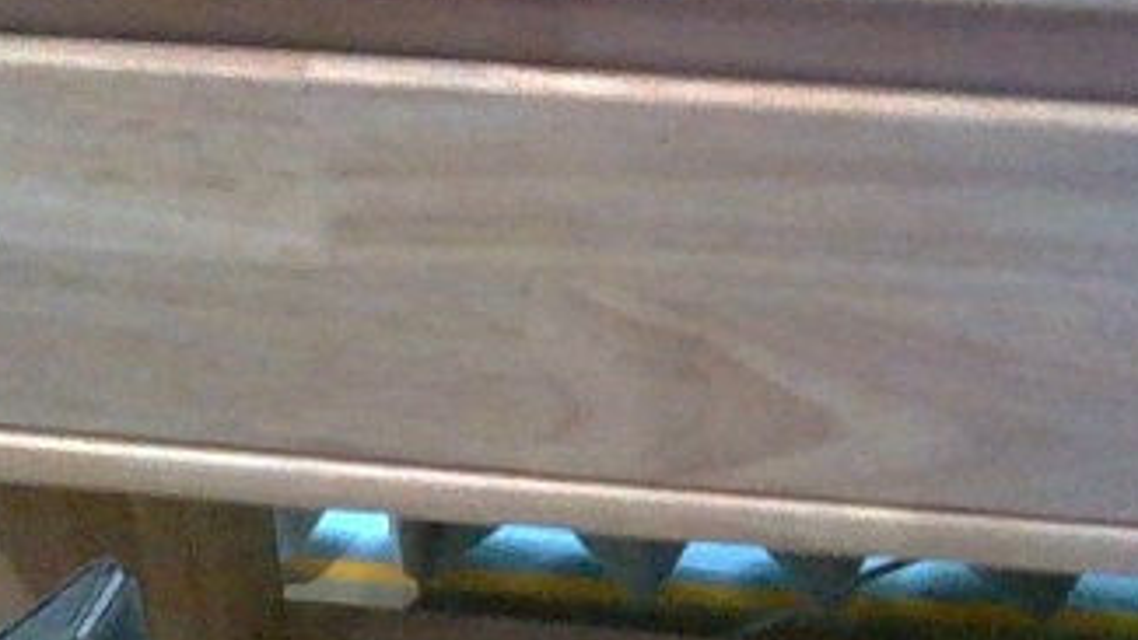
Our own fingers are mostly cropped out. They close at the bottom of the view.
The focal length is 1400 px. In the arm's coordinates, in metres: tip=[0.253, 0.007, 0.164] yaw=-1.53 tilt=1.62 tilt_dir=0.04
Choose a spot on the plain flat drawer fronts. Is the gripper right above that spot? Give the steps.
Plain flat drawer fronts: at (779, 313)
Where the gripper would land: below the picture
Gap right in the picture ≈ 0.055 m
Gap up in the picture ≈ 0.275 m
Picture right, in the arm's axes = (cos(yaw), sin(yaw)) = (cos(-1.53), sin(-1.53)) = (0.041, -0.999)
Picture up, in the arm's axes = (-sin(yaw), cos(yaw)) = (0.999, 0.041)
Move = gap right × picture right + gap up × picture up = 0.055 × (0.041, -0.999) + 0.275 × (0.999, 0.041) = (0.277, -0.044) m
Target = tip + move = (0.253, 0.007) + (0.277, -0.044) = (0.530, -0.037) m
Distance to move = √(0.277² + (-0.044)²) = 0.280 m
Lined up (within 0.02 m)? 0.280 ≥ 0.02, so no
